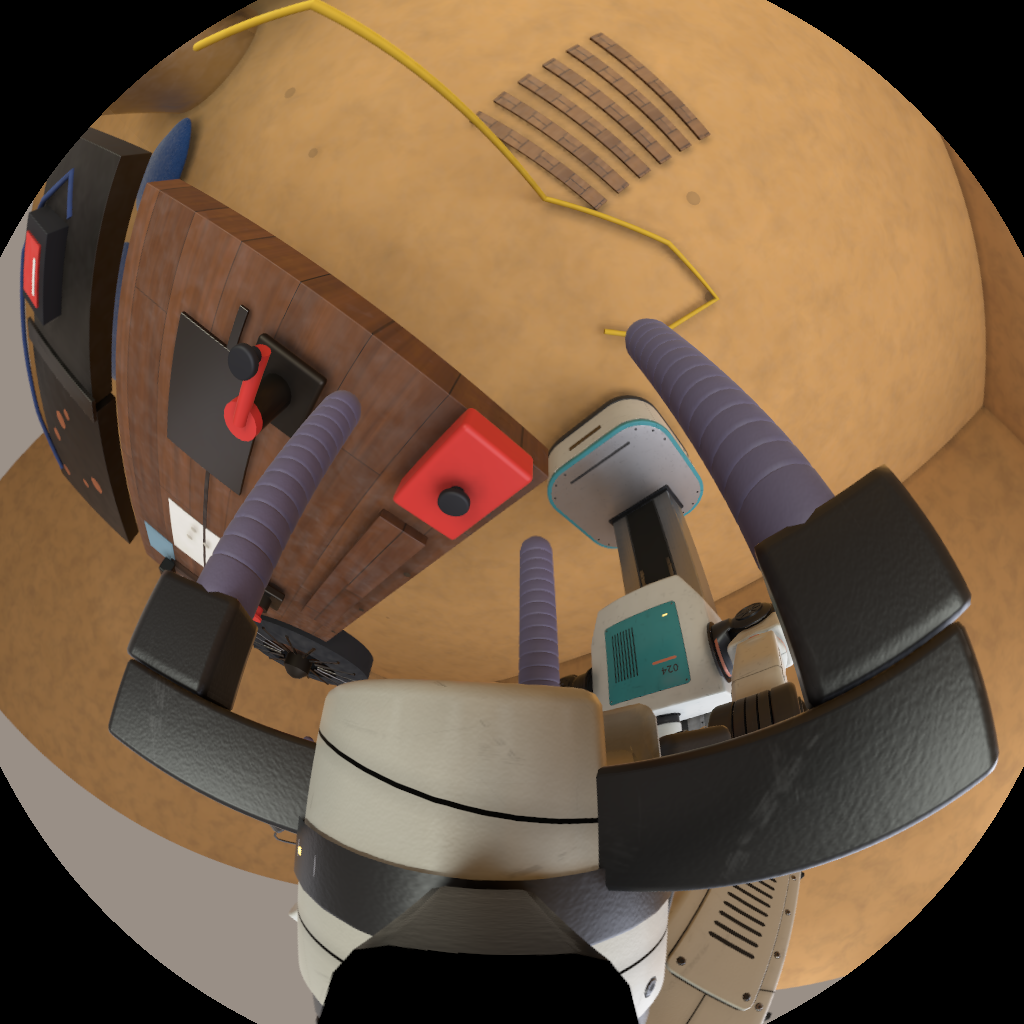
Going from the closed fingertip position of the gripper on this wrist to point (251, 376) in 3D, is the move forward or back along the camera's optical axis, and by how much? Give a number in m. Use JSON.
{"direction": "forward", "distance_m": 0.116}

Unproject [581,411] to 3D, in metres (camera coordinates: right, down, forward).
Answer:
(0.263, -0.381, 1.251)

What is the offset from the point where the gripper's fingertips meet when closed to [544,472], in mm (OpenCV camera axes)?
(51, -27, 368)

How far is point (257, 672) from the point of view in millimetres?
2602

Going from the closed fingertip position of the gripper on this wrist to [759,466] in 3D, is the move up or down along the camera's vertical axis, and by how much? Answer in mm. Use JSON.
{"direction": "down", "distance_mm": 24}

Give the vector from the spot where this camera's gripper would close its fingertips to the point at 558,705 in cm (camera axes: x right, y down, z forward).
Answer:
(0.9, 5.5, -9.9)

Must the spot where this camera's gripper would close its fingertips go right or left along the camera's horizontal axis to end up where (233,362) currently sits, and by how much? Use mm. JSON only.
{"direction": "left", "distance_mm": 272}

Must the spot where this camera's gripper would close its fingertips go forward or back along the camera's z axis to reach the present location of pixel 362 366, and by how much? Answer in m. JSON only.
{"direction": "forward", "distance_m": 0.261}

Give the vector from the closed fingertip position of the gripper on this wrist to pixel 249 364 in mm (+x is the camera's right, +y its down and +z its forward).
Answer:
(-250, -111, 105)

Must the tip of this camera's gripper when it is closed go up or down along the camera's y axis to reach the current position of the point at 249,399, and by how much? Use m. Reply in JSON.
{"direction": "up", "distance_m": 0.099}

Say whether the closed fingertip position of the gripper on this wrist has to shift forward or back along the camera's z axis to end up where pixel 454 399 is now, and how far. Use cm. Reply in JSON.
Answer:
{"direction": "forward", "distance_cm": 29.3}

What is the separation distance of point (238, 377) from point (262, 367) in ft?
0.120

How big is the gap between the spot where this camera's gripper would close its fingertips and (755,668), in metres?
0.445

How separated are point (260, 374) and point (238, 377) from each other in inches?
1.54

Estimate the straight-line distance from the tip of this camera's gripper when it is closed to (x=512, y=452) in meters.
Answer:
0.308

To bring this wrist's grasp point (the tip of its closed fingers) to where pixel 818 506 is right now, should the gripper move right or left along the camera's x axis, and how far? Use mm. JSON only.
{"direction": "right", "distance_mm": 44}

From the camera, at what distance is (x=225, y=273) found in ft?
0.924

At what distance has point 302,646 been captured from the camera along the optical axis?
1.047 m

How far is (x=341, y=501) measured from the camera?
0.572 meters

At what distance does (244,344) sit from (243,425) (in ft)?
0.441
